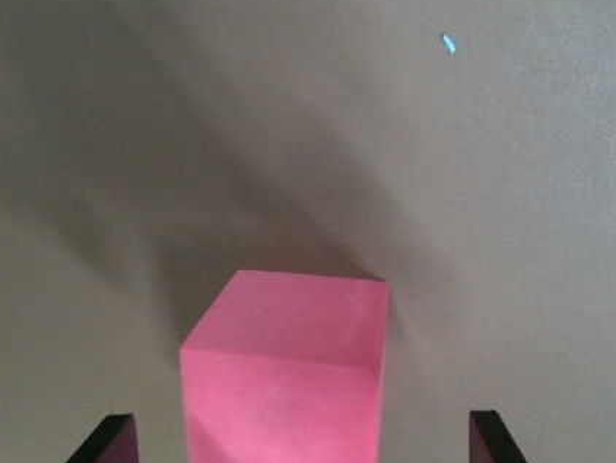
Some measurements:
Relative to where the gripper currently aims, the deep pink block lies 0.5 cm left and 2.1 cm up.
